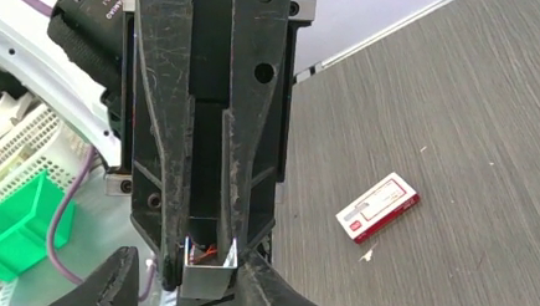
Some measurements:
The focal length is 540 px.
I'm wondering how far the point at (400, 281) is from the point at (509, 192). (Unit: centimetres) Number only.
11.0
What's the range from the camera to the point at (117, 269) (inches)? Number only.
4.6
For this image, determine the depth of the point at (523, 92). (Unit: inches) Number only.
20.3
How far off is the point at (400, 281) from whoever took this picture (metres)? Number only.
0.446
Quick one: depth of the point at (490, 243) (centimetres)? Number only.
42.7
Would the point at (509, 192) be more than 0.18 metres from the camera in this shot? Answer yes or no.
yes
